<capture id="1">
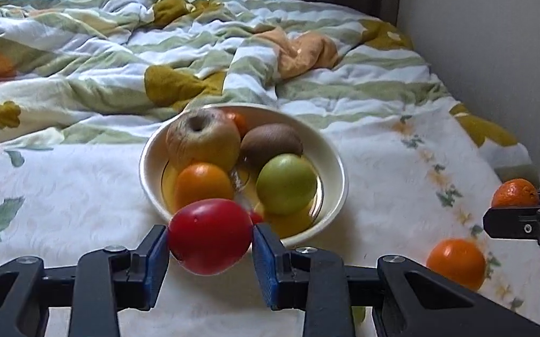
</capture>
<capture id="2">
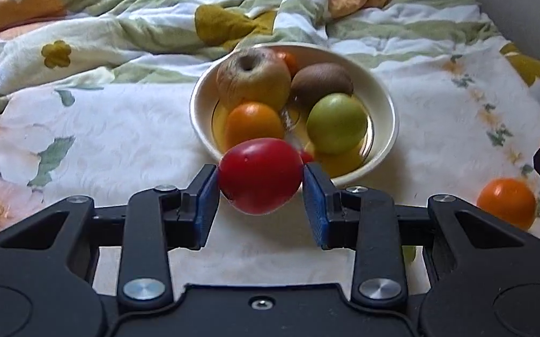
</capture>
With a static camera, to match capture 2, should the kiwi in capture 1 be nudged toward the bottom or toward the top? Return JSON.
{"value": "toward the top"}
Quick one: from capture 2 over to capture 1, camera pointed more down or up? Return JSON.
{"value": "up"}
